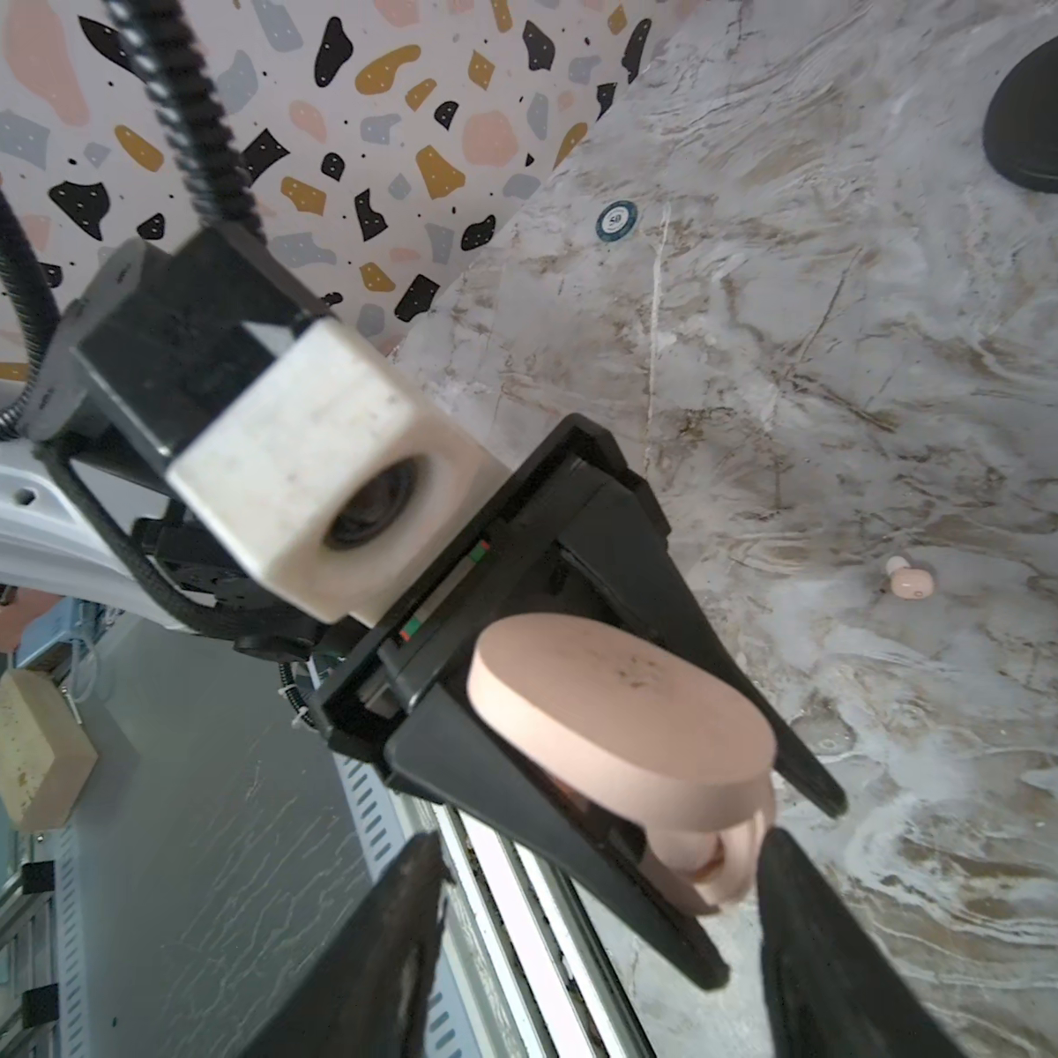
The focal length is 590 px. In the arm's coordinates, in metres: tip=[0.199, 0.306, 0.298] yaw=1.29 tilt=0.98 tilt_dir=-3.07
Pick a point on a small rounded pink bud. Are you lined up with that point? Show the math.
Small rounded pink bud: at (912, 581)
Going straight down, the gripper lands at: (827, 822)
Gap right in the picture ≈ 0.066 m
Gap up in the picture ≈ 0.115 m
Picture right, in the arm's axes = (cos(yaw), sin(yaw)) = (cos(1.29), sin(1.29)) = (0.277, 0.961)
Picture up, in the arm's axes = (-sin(yaw), cos(yaw)) = (-0.961, 0.277)
Move = gap right × picture right + gap up × picture up = 0.066 × (0.277, 0.961) + 0.115 × (-0.961, 0.277) = (-0.092, 0.095) m
Target = tip + move = (0.199, 0.306) + (-0.092, 0.095) = (0.107, 0.401) m
Distance to move = √((-0.092)² + 0.095²) = 0.132 m
Lined up (within 0.02 m)? 0.132 ≥ 0.02, so no
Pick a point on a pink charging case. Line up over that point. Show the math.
Pink charging case: at (618, 696)
Going straight down, the gripper lands at: (827, 822)
Gap right in the picture ≈ 0.002 m
Gap up in the picture ≈ 0.025 m
Picture right, in the arm's axes = (cos(yaw), sin(yaw)) = (cos(1.29), sin(1.29)) = (0.277, 0.961)
Picture up, in the arm's axes = (-sin(yaw), cos(yaw)) = (-0.961, 0.277)
Move = gap right × picture right + gap up × picture up = 0.002 × (0.277, 0.961) + 0.025 × (-0.961, 0.277) = (-0.023, 0.009) m
Target = tip + move = (0.199, 0.306) + (-0.023, 0.009) = (0.176, 0.315) m
Distance to move = √((-0.023)² + 0.009²) = 0.025 m
Lined up before moving (within 0.02 m)? 0.025 ≥ 0.02, so no
